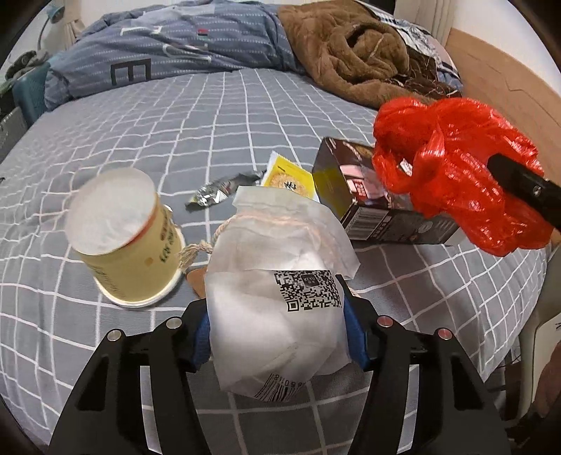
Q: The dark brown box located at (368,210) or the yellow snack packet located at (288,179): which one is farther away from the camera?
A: The yellow snack packet, it's more distant.
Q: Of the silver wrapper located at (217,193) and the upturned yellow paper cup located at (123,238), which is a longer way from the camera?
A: The silver wrapper, it's more distant.
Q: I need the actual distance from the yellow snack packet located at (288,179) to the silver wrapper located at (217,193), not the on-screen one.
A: It comes to 66 mm.
